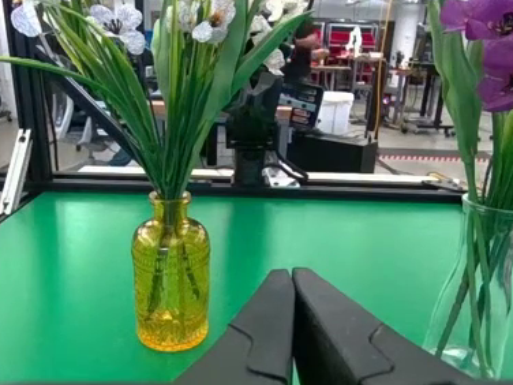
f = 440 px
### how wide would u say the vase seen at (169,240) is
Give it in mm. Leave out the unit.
58

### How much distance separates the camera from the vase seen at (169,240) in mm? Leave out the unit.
334

